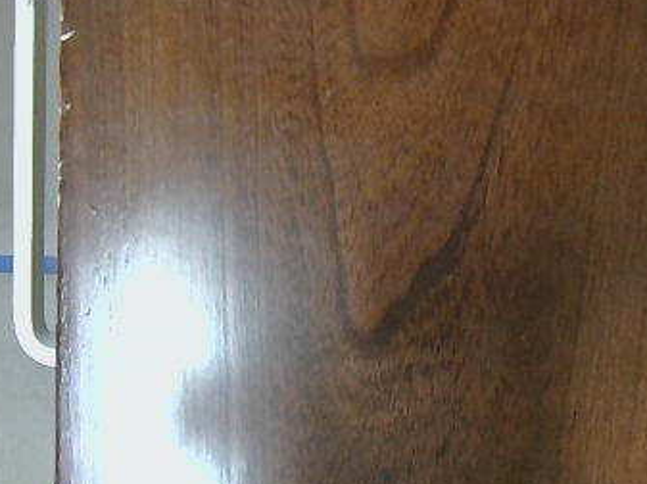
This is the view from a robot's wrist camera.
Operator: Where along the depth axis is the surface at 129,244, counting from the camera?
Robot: About 0.293 m.
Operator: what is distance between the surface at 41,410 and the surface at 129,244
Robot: About 0.264 m.
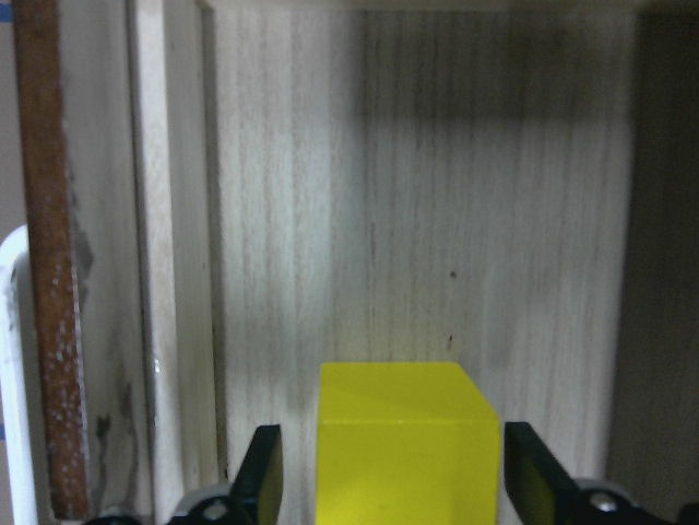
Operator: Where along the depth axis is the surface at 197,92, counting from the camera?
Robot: About 0.156 m.
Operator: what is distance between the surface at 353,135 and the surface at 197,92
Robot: About 0.051 m.
